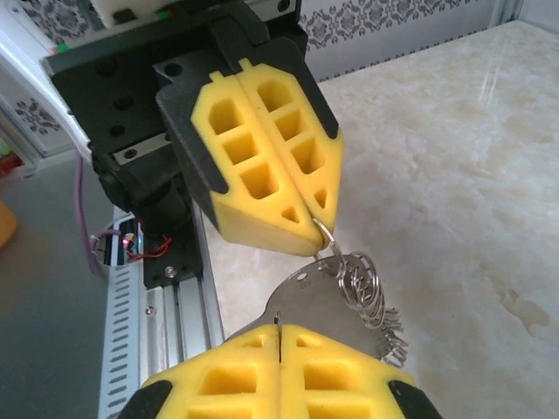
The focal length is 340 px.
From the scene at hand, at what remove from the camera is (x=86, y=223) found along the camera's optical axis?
1.669ft

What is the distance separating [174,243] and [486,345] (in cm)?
35.4

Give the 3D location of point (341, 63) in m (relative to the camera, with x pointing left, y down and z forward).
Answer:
(-0.131, -0.317, 0.722)

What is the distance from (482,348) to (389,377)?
0.974ft

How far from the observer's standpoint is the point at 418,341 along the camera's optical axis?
313 mm

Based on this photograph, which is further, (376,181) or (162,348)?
(376,181)

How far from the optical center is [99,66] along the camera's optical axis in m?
0.106

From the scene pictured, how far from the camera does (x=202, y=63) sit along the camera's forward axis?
11.3cm

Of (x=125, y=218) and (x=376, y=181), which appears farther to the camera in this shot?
(x=125, y=218)

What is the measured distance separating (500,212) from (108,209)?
531 millimetres

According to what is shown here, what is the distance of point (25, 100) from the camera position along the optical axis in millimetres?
606

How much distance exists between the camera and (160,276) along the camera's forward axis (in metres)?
0.410

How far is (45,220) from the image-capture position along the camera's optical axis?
20.80 inches

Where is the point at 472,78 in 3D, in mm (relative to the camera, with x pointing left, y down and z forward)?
(-330, -229, 581)

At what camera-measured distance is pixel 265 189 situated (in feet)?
0.388

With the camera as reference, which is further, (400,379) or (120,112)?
(120,112)

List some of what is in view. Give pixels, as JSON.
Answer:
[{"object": "keyring", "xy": [362, 289]}]

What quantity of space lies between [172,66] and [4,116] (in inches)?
26.59
